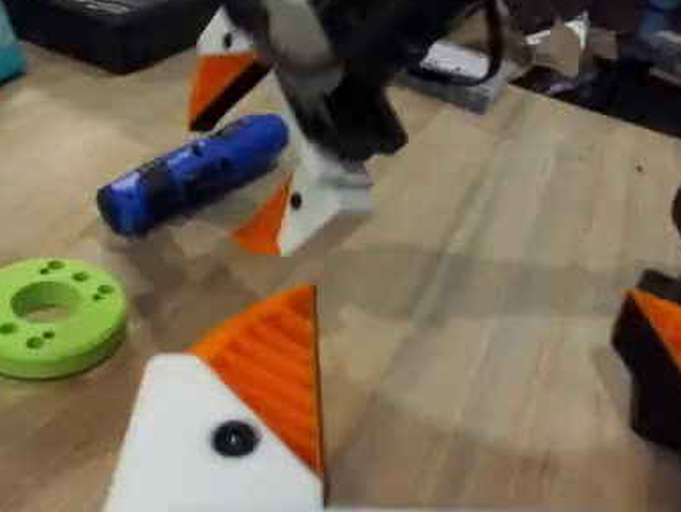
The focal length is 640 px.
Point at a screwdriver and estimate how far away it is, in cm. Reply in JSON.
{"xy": [191, 170], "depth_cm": 48.5}
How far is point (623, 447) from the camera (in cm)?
39.4
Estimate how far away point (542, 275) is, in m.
0.529
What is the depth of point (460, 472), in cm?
35.7
